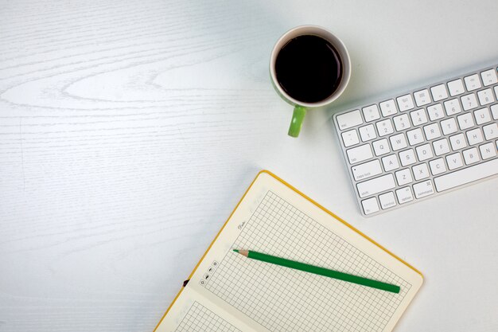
i need the depth for the green mug I'd say 0.60 m.
So how far away from us is the mug handle in this picture? Its depth is about 0.60 m.
Give the depth of the green pencil relative to the camera. Approximately 0.65 m.
Checking: how far is the coffee cup from my camera right now? 0.63 m from the camera.
distance camera the keyboard key at x=375, y=185 It's 0.65 m away.
What's the depth to the surface at x=410, y=140? It's about 0.65 m away.
Work out how far the surface at x=139, y=36 is from the camera's viewpoint. Maybe 0.66 m.
